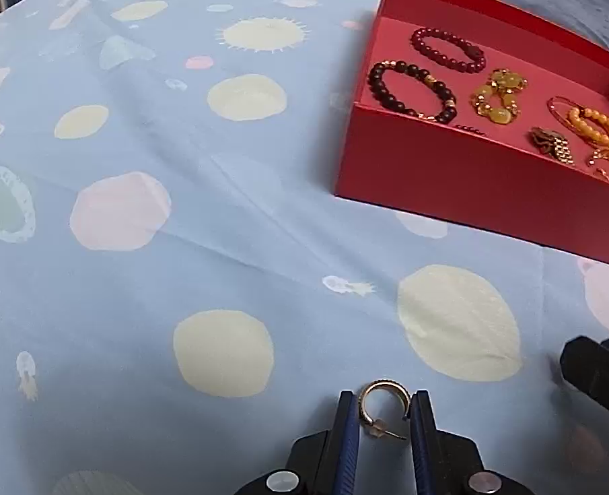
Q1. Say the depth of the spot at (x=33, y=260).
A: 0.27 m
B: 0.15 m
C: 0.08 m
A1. B

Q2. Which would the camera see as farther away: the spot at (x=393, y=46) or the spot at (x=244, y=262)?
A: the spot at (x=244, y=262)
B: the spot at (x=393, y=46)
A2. B

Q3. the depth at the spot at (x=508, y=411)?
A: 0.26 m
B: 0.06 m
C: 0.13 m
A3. C

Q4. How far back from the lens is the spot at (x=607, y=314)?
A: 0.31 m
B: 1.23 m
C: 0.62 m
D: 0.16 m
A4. D

